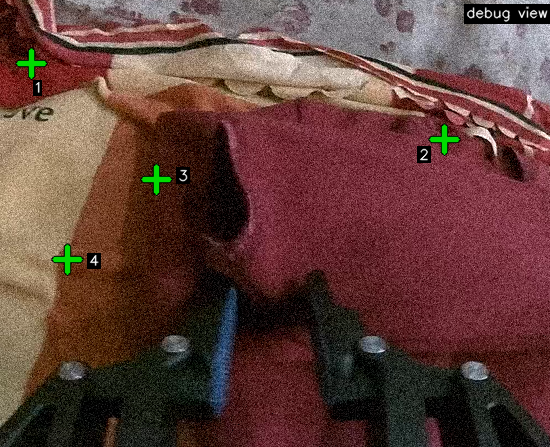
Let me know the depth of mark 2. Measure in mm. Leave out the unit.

221

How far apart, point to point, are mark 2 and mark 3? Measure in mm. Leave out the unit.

195

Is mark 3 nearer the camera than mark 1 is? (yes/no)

Yes.

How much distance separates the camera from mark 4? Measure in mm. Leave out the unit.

135

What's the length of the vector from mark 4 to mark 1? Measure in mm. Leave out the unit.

191

